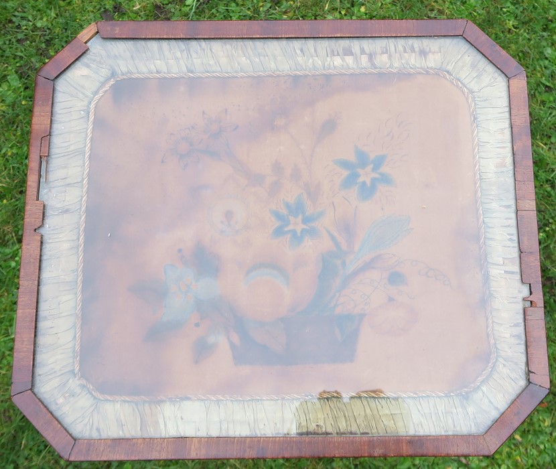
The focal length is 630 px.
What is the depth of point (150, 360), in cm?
61.4
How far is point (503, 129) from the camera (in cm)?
64.4
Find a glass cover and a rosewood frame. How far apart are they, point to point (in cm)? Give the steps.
Glass cover: at (281, 240), depth ≈ 63.1 cm
Rosewood frame: at (301, 441), depth ≈ 59.7 cm
Offset across the image ≈ 19.2 cm
Depth offset = 63.1 - 59.7 = 3.4 cm
Distance = √(offset across the image² + depth offset²) = √(19.2² + 3.4²) = 19.5 cm
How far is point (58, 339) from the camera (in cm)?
61.5
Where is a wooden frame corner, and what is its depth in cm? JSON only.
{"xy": [45, 423], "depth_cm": 59.8}
